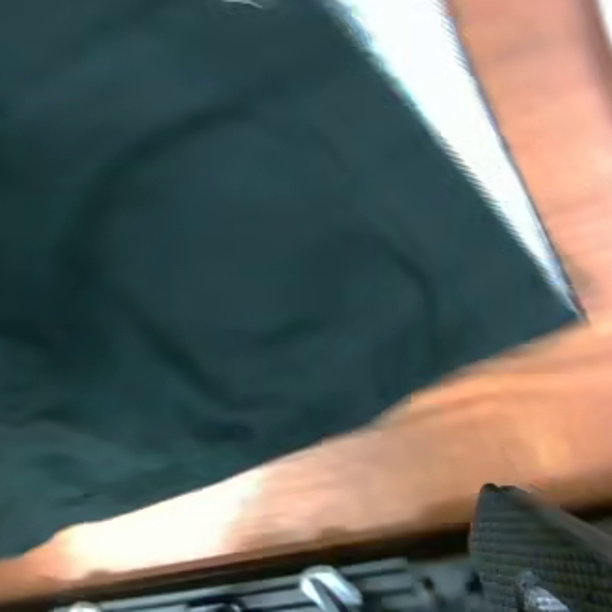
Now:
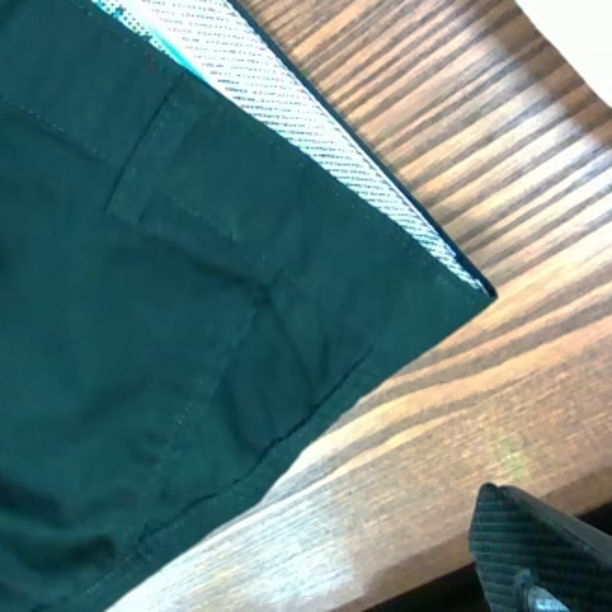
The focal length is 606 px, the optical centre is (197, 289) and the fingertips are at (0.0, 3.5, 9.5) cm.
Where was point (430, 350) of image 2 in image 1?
[523, 346]
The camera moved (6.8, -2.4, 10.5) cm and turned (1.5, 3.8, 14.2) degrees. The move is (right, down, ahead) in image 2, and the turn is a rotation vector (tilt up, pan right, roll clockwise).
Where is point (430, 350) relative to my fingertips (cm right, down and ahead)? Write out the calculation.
Match in image 1: (523, 346)
Lens distortion: small
With the camera's turn undone = (523, 346) rotated by (-1.5, -3.8, -14.2) degrees = (479, 285)
Parallax in y = 285 - 350 = -65 px
Pixels from centre = 285 - 289 = -4 px
Depth = (focal length · move down - pixels from centre · move ahead) / parallax = (606 · (-2.4) - (-4) · 10.5) / (-65) = (-1454.4 - (-42)) / (-65) = -1412.4 / (-65) = 21.7 cm
Right of the camera = (x - centre x) · depth / focal length = (430 - 197) · 21.7 / 606 = 8.3 cm
Down from the camera = (y - centre y) · depth / focal length = (350 - 289) · 21.7 / 606 = 2.2 cm
Offset = (right, down, depth) - fingertips = (8.3, 2.2, 21.7) - (0.0, 3.5, 9.5) = (8.3, -1.3, 12.2) cm
Between the fingers? no
